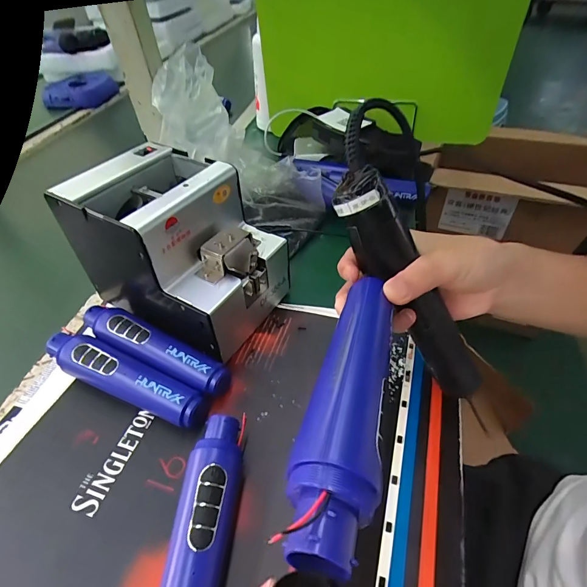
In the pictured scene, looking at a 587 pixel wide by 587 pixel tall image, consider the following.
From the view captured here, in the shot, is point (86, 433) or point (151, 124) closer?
point (86, 433)

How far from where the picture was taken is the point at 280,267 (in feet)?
1.294

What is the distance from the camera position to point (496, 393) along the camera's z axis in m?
0.995

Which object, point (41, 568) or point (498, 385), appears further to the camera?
point (498, 385)

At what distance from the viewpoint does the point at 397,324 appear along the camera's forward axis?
279 mm

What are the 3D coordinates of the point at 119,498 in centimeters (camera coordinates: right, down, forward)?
(-13.6, 16.0, 28.7)

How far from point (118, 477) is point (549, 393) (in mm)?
1059

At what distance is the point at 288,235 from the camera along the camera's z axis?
1.578ft

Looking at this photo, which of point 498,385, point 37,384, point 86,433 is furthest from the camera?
point 498,385

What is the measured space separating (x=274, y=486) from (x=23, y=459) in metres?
0.215

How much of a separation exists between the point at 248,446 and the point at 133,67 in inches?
18.40

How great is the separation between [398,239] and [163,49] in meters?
1.481

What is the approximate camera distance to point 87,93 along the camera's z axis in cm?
94.1

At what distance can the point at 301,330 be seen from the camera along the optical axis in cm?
39.1

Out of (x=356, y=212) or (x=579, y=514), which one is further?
(x=579, y=514)

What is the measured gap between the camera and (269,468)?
300 millimetres

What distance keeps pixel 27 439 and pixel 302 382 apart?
0.248 m

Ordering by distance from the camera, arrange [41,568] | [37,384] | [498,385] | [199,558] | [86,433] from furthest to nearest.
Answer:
[498,385]
[37,384]
[86,433]
[41,568]
[199,558]

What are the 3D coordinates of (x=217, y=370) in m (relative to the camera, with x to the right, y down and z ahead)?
(-0.069, 0.070, 0.335)

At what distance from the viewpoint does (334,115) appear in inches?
22.23

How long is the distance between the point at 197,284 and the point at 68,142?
2.765 feet

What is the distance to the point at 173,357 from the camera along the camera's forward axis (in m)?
0.340

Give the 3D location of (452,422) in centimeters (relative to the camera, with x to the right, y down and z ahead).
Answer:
(13.1, 10.7, 30.5)
